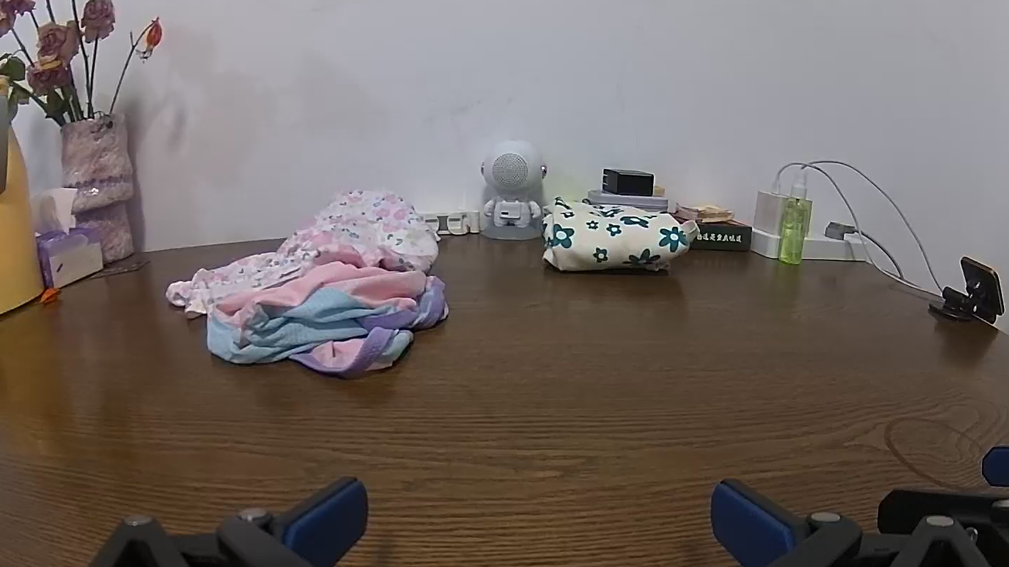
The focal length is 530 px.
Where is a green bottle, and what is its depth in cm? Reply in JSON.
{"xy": [795, 211], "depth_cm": 63.7}
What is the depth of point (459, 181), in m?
0.731
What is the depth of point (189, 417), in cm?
25.0
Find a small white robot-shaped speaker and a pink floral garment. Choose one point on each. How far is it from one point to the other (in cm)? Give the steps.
Small white robot-shaped speaker: pixel (515, 170), depth ≈ 66.2 cm
Pink floral garment: pixel (365, 228), depth ≈ 47.2 cm
Difference across the image ≈ 18.1 cm
Depth difference = 66.2 − 47.2 = 19.0 cm
Straight-line distance = √(difference across the image² + depth difference²) = √(18.1² + 19.0²) = 26.2 cm
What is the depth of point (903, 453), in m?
0.239
